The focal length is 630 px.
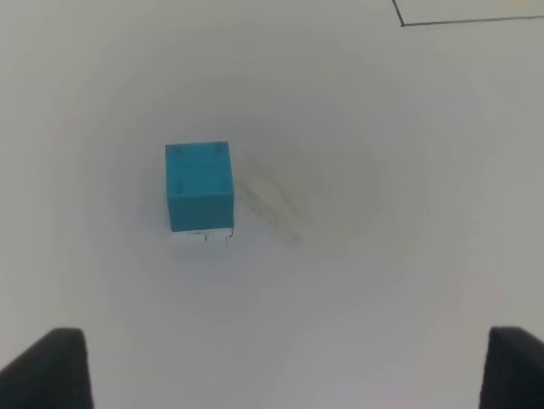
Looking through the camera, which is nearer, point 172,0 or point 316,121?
point 316,121

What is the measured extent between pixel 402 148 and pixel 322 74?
0.085 metres

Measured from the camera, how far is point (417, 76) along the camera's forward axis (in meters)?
0.474

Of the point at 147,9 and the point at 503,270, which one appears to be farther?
the point at 147,9

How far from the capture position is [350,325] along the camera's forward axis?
1.196ft

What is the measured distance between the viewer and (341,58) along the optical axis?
0.480m

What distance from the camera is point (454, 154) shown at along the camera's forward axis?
43.5 centimetres

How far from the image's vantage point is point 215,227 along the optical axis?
1.280 feet

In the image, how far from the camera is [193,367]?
34.7 centimetres

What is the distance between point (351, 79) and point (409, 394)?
232 mm

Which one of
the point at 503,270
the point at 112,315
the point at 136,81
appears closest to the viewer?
the point at 112,315

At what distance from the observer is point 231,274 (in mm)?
378

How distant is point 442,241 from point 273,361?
131 mm

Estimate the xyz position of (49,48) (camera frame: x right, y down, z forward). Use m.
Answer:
(-0.166, -0.116, 0.471)

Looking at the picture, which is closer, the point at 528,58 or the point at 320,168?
the point at 320,168

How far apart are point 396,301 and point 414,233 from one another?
4.9cm

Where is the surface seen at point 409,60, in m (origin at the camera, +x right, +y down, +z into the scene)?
(0.105, -0.110, 0.482)

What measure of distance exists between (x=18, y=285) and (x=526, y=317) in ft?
0.964

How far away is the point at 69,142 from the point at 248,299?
0.165 meters

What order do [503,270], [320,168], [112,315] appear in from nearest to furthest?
[112,315] < [503,270] < [320,168]

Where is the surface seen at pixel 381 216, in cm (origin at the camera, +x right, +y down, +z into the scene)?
(7.0, 0.8, 40.5)

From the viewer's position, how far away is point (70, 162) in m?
0.416

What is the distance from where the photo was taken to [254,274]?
379 millimetres
